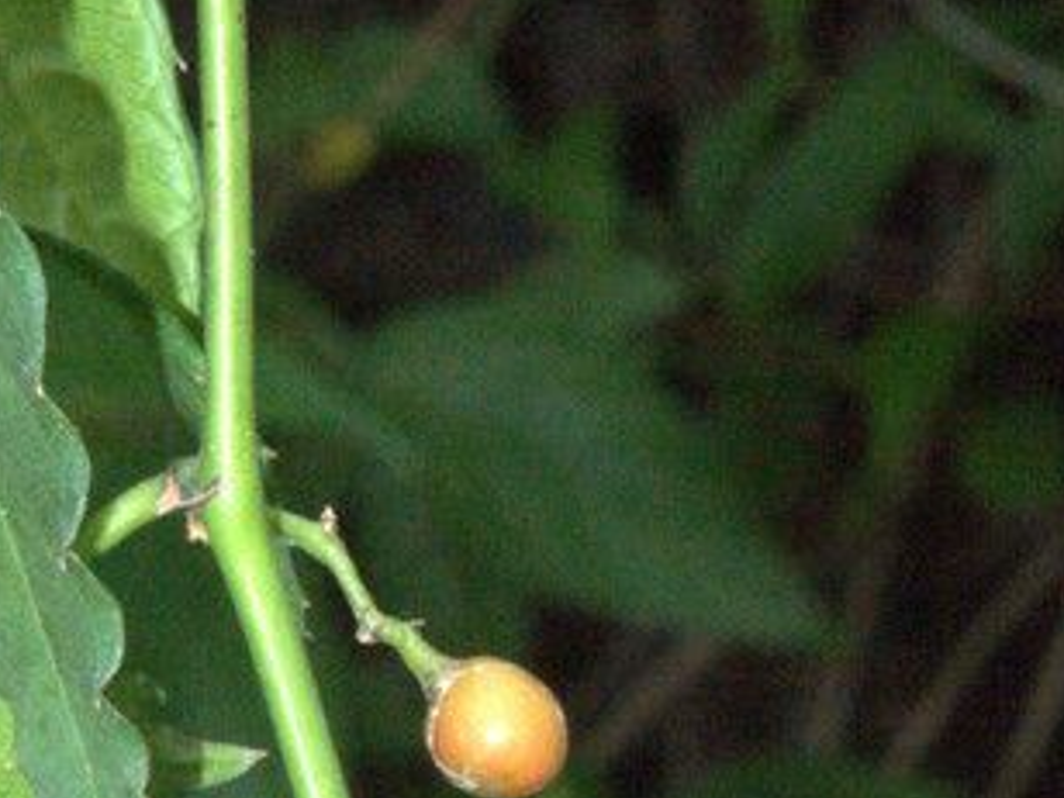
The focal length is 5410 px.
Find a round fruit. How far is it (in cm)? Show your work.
Position in the image: (495, 730)
Opposite edges: (450, 668), (540, 789)
Span in the image = sqrt((540 - 450)**2 + (789 - 668)**2) = 151 px
Real span ~ 1.1 cm
Depth = focal length * real span / span in the image = 5410 * 1.1 / 151 = 39.4 cm
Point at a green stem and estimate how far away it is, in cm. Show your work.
Position in the image: (361, 599)
Opposite edges: (285, 513), (440, 682)
Span in the image = sqrt((440 - 285)**2 + (682 - 513)**2) = 229 px
Real span ~ 1.6 cm
Depth = focal length * real span / span in the image = 5410 * 1.6 / 229 = 37.8 cm
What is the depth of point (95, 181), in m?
0.389
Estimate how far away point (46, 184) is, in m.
0.389
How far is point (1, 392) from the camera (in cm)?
32.4
